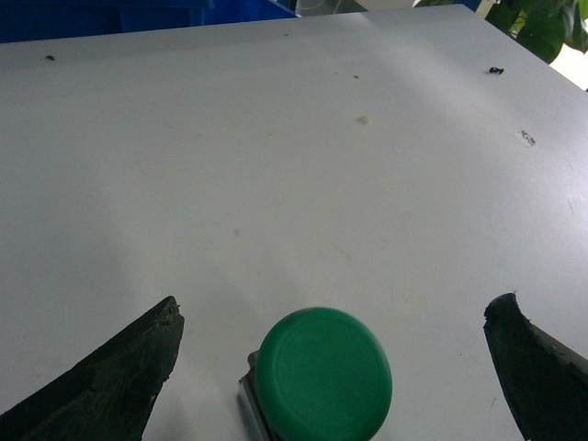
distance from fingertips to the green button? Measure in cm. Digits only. 1.7
